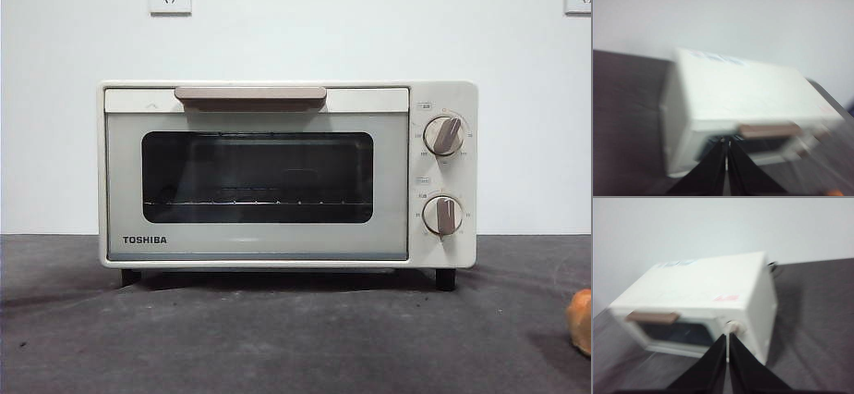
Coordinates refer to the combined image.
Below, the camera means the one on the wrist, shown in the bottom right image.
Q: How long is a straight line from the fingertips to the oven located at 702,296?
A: About 24.6 centimeters.
